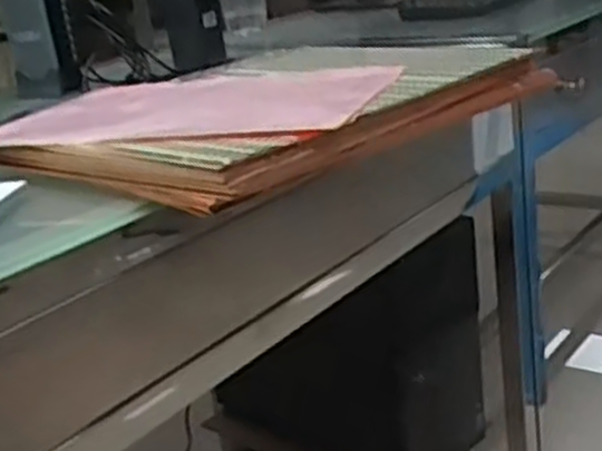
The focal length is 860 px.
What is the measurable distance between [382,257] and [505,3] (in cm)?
51.6

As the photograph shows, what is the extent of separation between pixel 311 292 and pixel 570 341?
1302 millimetres

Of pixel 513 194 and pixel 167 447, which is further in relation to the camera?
pixel 167 447

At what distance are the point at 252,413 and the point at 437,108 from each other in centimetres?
85.9

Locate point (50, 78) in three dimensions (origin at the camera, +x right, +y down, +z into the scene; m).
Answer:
(-0.286, -0.168, 1.005)

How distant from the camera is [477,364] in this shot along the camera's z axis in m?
1.23

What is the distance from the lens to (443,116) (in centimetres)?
65.1

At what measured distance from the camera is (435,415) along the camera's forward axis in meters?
1.21

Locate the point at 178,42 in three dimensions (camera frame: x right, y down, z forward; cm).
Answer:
(-14.7, -22.1, 105.3)

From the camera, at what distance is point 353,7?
1511mm

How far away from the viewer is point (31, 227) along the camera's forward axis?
1.760ft

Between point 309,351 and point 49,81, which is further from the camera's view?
point 309,351

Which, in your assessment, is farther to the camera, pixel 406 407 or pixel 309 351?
pixel 309 351

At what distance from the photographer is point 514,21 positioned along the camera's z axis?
3.672ft

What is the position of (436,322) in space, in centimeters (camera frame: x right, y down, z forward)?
(18.6, 13.3, 117.7)

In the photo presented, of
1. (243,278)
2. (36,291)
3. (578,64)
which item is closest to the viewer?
(36,291)

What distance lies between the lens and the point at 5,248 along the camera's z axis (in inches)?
20.04

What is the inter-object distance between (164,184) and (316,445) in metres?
0.98

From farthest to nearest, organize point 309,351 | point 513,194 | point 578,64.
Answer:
point 309,351, point 578,64, point 513,194

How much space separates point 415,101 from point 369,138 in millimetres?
65

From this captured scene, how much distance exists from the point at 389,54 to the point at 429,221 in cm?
19.7

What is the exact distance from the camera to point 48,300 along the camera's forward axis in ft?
1.69

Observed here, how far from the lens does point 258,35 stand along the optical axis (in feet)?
4.47
